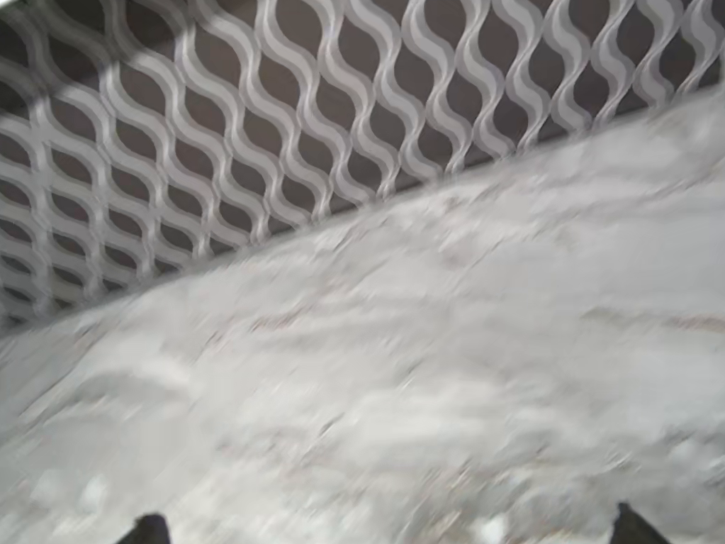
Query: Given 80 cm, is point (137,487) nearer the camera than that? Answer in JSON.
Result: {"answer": true}
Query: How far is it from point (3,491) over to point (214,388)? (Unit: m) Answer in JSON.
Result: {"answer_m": 0.238}
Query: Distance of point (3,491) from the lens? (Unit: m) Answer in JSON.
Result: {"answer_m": 0.498}
